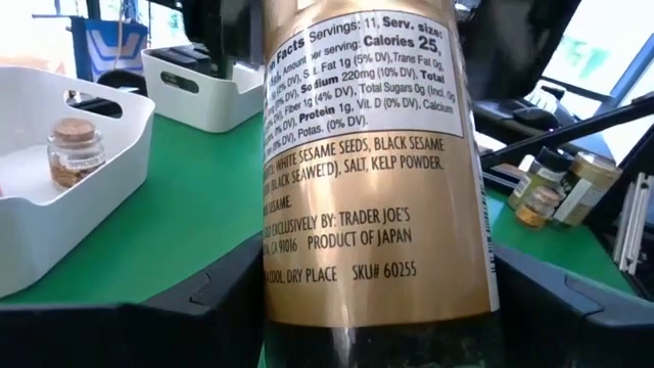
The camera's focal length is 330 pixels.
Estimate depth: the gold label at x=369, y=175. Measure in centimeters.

About 6.8 cm.

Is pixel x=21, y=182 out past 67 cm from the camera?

No.

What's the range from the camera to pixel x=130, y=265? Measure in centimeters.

About 26.1 cm.

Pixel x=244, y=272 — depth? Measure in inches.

About 2.9 in.

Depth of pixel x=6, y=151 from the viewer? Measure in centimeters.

About 32.0 cm.

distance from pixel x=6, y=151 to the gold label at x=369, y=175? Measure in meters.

About 0.411 m.

